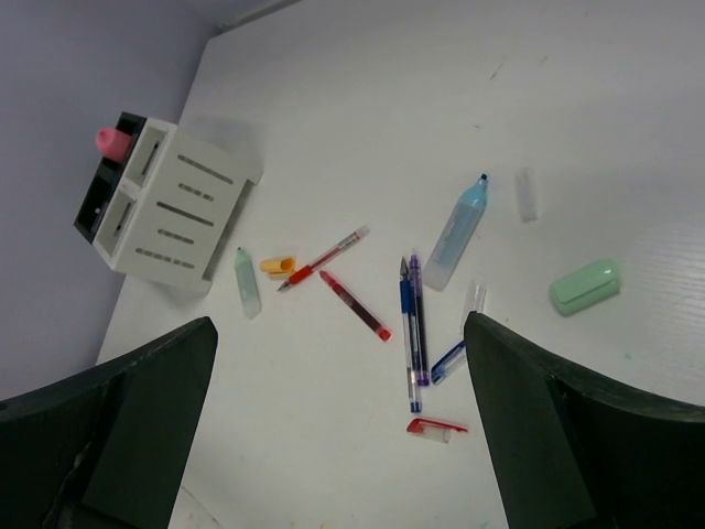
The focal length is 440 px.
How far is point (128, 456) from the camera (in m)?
0.092
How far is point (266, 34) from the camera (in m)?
0.702
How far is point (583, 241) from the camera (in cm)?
30.8
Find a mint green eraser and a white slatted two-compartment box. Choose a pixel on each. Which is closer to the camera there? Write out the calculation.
Mint green eraser: pixel (581, 289), depth ≈ 28.6 cm
White slatted two-compartment box: pixel (158, 206), depth ≈ 51.8 cm
Depths: 28.6 < 51.8
Answer: mint green eraser
